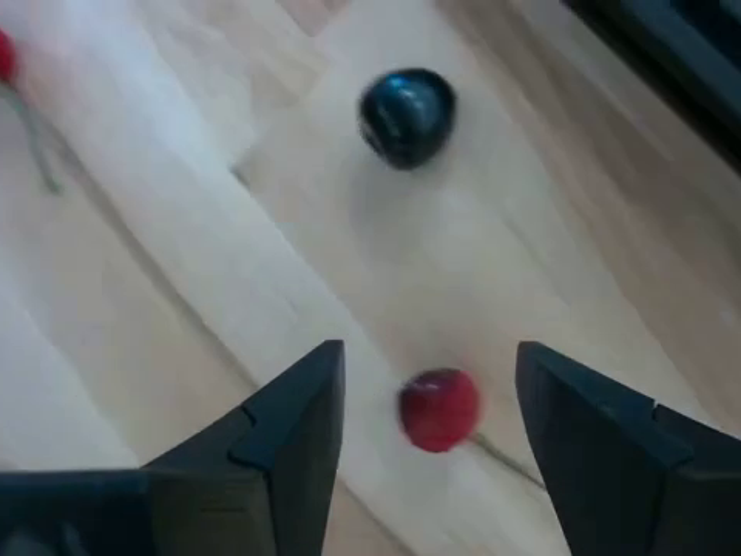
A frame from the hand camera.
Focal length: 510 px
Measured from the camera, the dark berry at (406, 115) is 12.0cm away.
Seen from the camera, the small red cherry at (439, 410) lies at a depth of 12.6cm.
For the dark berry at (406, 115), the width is 2.3cm.
